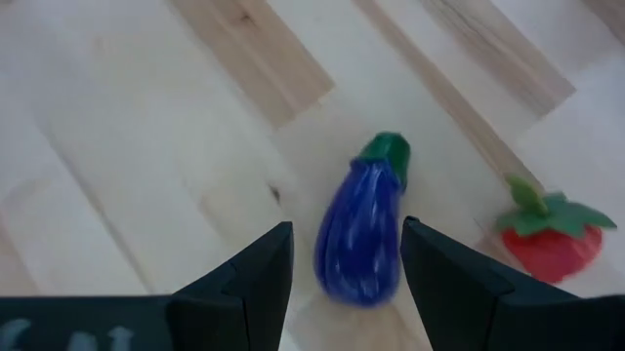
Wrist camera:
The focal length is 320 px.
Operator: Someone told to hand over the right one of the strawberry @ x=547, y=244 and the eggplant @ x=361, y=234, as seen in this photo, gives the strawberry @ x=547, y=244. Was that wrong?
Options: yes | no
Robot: no
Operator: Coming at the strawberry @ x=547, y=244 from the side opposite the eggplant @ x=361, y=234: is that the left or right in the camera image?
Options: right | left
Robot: right
